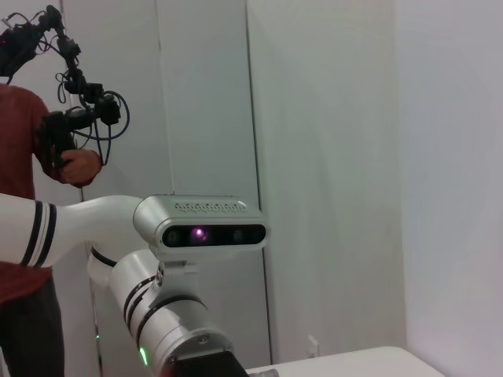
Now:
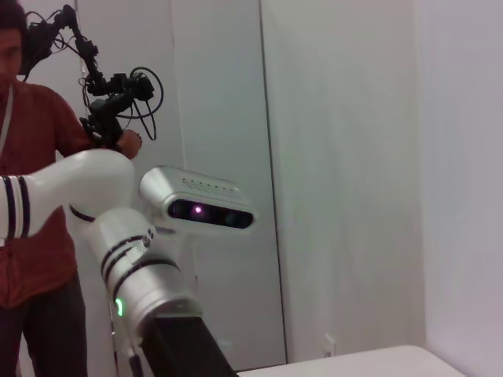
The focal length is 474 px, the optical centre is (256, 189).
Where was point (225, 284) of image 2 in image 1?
[211, 287]
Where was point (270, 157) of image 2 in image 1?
[256, 161]
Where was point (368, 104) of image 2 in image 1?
[352, 110]
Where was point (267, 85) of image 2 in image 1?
[253, 89]
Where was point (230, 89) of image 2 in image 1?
[216, 92]
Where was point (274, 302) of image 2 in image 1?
[259, 305]
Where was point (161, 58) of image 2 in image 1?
[147, 61]
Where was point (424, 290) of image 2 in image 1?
[404, 292]
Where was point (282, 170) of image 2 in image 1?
[267, 173]
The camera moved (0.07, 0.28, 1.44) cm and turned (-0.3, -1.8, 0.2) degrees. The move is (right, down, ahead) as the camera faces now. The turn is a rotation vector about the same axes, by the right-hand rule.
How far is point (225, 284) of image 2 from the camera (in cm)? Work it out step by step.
Match in image 1: (211, 287)
Lens distortion: small
Corrected for the turn = (211, 287) rotated by (0.3, 1.8, -0.2) degrees = (226, 284)
Shift in x = 226 − 225 = 1 px, too small to triangulate
Depth by eye ≈ 225.9 cm
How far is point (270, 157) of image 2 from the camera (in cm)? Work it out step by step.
Match in image 1: (256, 161)
Lens distortion: small
Corrected for the turn = (256, 161) rotated by (0.3, 1.8, -0.2) degrees = (271, 158)
Shift in x = 271 − 270 = 1 px, too small to triangulate
Depth by eye ≈ 229.6 cm
